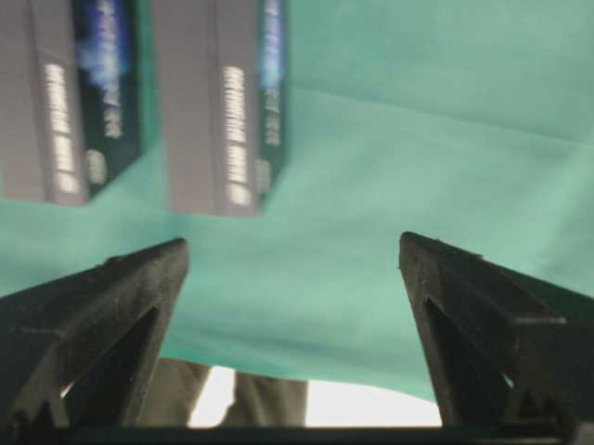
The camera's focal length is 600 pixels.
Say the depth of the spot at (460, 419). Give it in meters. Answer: Depth: 0.119 m.
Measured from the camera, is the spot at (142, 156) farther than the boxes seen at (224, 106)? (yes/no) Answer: yes
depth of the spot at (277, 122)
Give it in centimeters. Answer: Close to 36.1 cm.
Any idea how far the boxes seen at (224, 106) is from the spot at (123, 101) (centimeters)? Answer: Straight line: 10.2 cm.
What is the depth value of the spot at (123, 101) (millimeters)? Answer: Looks like 381 mm.
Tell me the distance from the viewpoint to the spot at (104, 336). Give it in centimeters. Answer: Its depth is about 10.9 cm.
